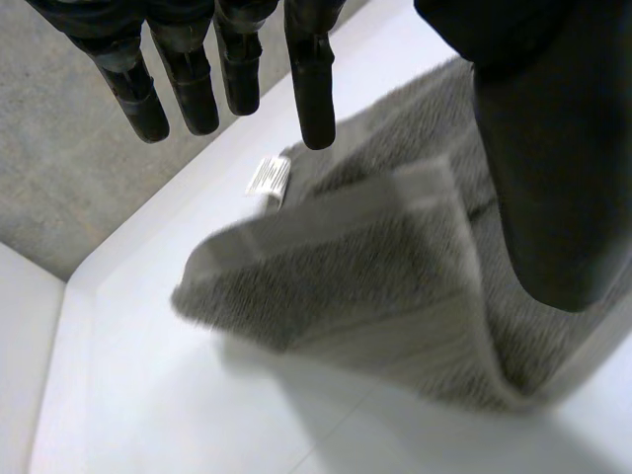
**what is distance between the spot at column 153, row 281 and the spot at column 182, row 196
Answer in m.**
Approx. 0.169 meters.

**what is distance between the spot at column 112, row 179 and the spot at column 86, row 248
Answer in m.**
Approx. 0.118 meters.

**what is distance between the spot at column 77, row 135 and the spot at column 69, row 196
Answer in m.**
Approx. 0.090 meters.

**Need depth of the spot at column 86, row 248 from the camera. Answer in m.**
Approx. 0.602 meters.

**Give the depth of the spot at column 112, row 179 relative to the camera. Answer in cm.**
Approx. 58.6 centimeters.

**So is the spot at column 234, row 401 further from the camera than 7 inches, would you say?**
Yes.

